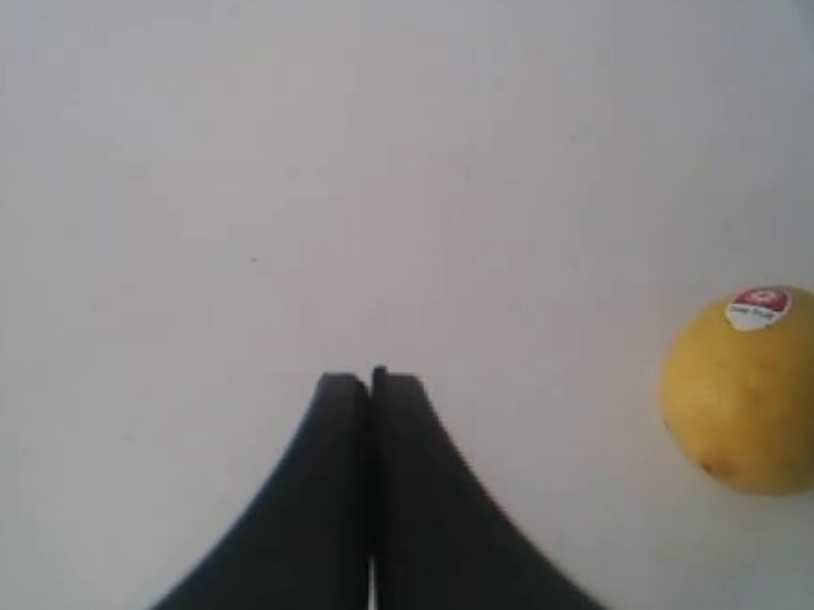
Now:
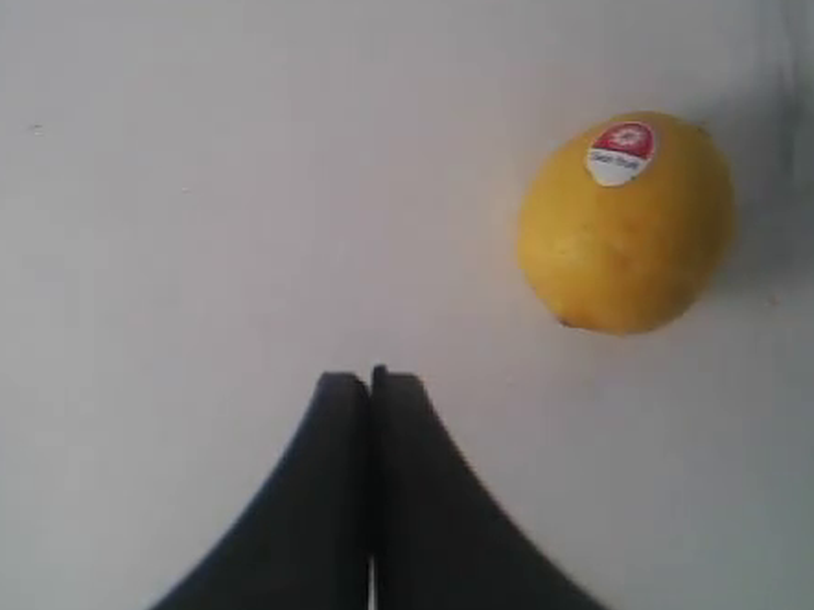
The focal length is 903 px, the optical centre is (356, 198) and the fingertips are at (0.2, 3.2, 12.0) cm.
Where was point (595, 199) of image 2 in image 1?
[732, 340]
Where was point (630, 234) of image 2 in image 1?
[764, 372]
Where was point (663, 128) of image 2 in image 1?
[798, 294]
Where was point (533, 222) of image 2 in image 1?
[673, 366]
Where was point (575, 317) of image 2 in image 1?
[713, 459]
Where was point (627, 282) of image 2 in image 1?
[761, 419]
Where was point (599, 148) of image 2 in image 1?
[737, 303]
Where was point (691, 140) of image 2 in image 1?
out of view
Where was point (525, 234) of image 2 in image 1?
[666, 379]
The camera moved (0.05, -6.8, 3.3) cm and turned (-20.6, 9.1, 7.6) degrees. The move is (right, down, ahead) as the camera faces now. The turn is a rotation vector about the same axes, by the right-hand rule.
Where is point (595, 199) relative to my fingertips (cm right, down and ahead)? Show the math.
Same point in image 1: (732, 340)
Lens distortion: small
Without the rotation = (732, 340) rotated by (20.6, -9.1, -7.6) degrees = (570, -28)
Disparity in y = -28 - 199 = -227 px
Pixels from centre = -28 - 198 = -226 px
Depth = (focal length * move down - pixels from centre * move ahead) / disparity = (903 * (-6.8) - (-226) * 3.3) / (-227) = (-6140.4 - (-745.8)) / (-227) = -5394.6 / (-227) = 23.8 cm
Right of the camera = (x - centre x) * depth / focal length = (595 - 356) * 23.8 / 903 = 6.3 cm
Down from the camera = (y - centre y) * depth / focal length = (199 - 198) * 23.8 / 903 = 0.0 cm
From the fingertips = (right, down, depth) - fingertips = (6.3, 0.0, 23.8) - (0.2, 3.2, 12.0) = (6.1, -3.2, 11.8) cm
Between the fingers? no
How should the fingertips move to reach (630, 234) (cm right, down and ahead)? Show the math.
Same point in image 1: (764, 372)
Lens distortion: small
Without the rotation = (764, 372) rotated by (20.6, -9.1, -7.6) degrees = (600, 0)
Disparity in y = 0 - 234 = -234 px
Pixels from centre = 0 - 198 = -198 px
Depth = (focal length * move down - pixels from centre * move ahead) / disparity = (903 * (-6.8) - (-198) * 3.3) / (-234) = (-6140.4 - (-653.4)) / (-234) = -5487 / (-234) = 23.4 cm
Right of the camera = (x - centre x) * depth / focal length = (630 - 356) * 23.4 / 903 = 7.1 cm
Down from the camera = (y - centre y) * depth / focal length = (234 - 198) * 23.4 / 903 = 0.9 cm
From the fingertips = (right, down, depth) - fingertips = (7.1, 0.9, 23.4) - (0.2, 3.2, 12.0) = (6.9, -2.3, 11.4) cm
Between the fingers? no
